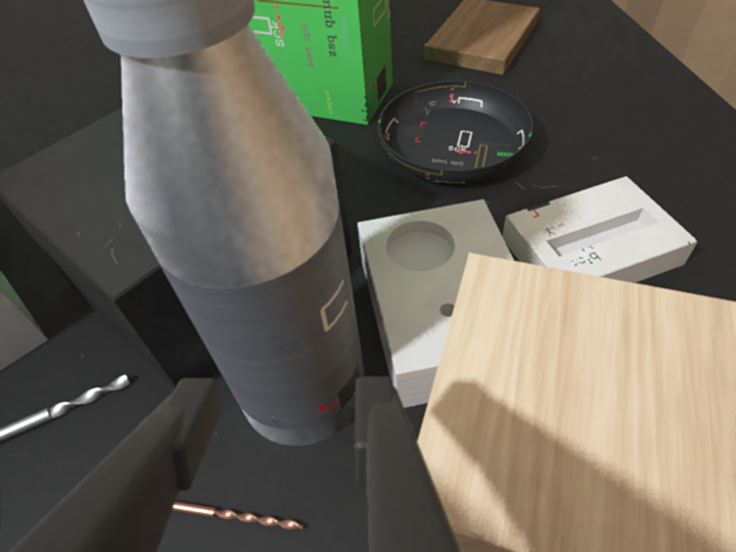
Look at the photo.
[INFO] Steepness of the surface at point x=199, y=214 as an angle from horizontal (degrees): 69°
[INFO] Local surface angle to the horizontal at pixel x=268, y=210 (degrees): 69°
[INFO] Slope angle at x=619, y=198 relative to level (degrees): 0°
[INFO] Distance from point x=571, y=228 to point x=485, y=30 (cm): 20.3 cm
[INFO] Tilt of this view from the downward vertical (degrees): 40°
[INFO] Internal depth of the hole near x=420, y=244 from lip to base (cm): 0.7 cm
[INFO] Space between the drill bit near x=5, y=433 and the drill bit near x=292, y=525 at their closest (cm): 5.0 cm
